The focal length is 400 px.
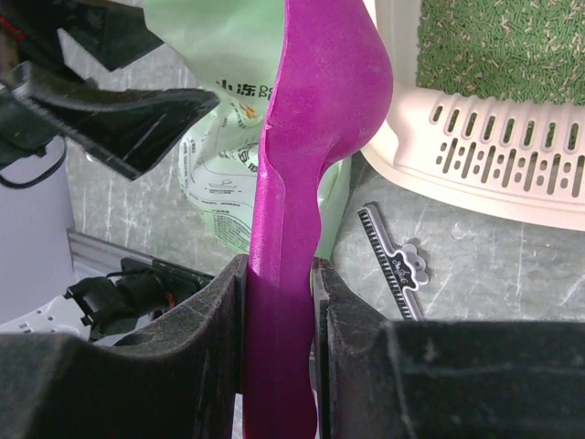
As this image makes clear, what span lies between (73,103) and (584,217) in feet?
1.02

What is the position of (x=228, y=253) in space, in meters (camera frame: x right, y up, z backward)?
(-0.091, -0.049, -0.566)

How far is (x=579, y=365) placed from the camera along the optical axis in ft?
0.10

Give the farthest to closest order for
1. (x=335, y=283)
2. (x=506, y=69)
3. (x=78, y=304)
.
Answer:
(x=78, y=304) > (x=506, y=69) > (x=335, y=283)

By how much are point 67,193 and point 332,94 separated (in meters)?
0.82

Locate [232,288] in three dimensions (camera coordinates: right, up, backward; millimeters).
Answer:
(-17, -20, -113)

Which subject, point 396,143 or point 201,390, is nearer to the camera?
point 201,390

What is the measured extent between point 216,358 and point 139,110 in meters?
0.22

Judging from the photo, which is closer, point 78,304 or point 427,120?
point 427,120

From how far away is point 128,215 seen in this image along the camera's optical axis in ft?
2.27

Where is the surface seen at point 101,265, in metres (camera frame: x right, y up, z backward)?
(-0.373, -0.090, -0.778)

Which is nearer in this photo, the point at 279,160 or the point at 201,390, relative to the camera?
the point at 201,390

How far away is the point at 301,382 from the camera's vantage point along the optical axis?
0.382 feet

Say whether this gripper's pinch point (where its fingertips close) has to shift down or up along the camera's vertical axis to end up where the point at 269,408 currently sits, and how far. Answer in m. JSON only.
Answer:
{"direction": "down", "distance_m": 0.036}

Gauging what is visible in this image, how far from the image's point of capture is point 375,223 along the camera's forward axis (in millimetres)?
412

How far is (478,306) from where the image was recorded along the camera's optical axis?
0.38 meters

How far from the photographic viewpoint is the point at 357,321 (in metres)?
0.09

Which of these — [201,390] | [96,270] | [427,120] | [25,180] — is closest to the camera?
[201,390]

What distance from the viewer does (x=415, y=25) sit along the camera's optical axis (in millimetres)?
346

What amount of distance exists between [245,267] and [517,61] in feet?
0.98

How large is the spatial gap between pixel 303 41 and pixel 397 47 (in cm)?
23.4

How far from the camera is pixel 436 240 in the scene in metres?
0.39

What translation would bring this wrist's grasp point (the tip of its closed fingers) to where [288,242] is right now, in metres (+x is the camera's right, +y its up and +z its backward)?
(0.001, 0.011, 0.025)

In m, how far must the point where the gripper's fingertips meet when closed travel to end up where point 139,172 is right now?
0.18

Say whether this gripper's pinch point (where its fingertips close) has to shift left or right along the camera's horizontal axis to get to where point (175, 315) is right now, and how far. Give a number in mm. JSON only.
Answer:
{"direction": "left", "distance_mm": 24}

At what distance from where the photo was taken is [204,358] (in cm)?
7.2

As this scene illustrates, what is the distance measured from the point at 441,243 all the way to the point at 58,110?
33.4 centimetres
